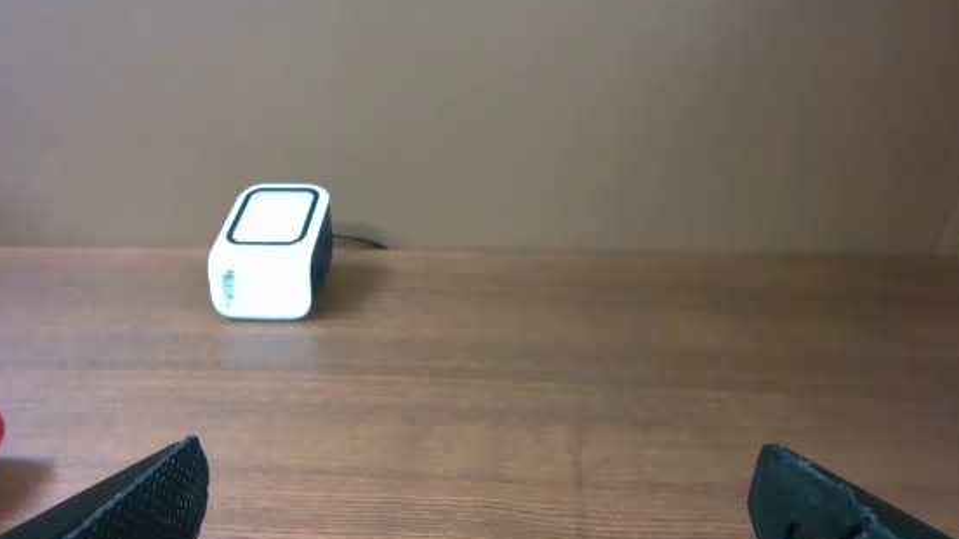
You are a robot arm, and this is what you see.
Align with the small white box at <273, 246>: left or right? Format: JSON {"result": "left"}
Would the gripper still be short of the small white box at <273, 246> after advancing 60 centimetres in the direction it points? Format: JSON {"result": false}
